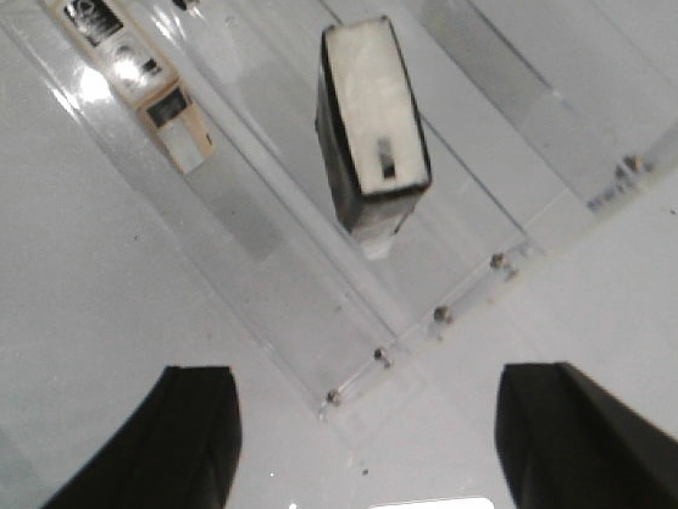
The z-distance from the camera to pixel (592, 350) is 322 millimetres.
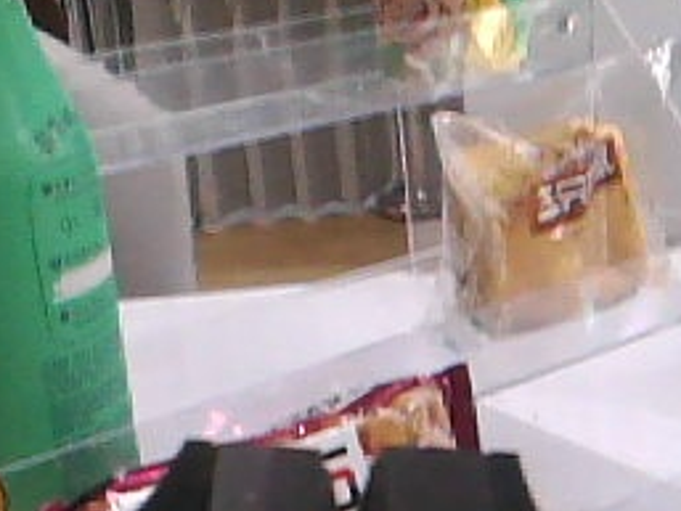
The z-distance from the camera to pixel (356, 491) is 386 millimetres.
